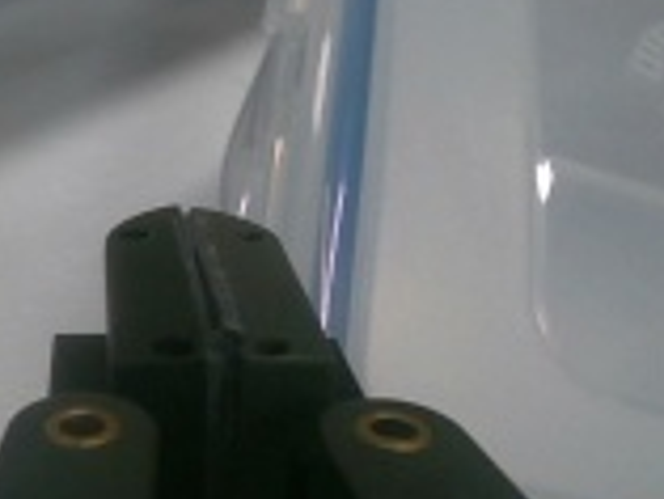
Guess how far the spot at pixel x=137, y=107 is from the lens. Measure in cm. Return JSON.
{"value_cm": 19.5}
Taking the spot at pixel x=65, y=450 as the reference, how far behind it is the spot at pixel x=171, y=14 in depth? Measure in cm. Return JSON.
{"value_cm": 14.0}
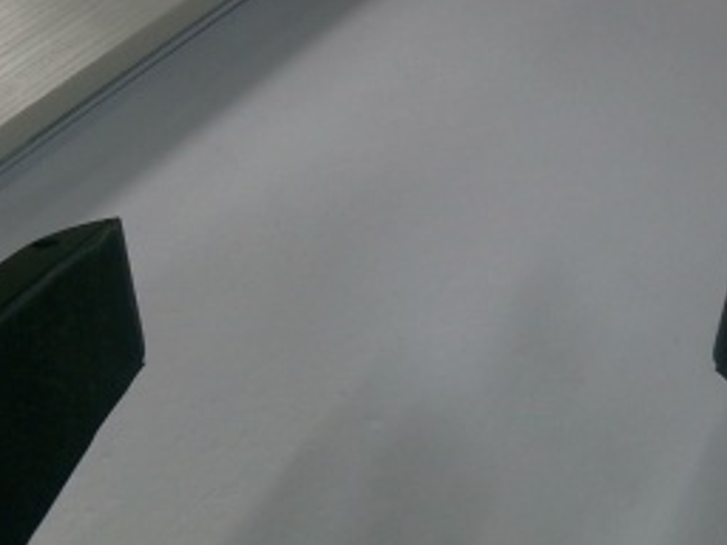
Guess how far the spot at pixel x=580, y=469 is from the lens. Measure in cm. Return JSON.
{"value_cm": 13.5}
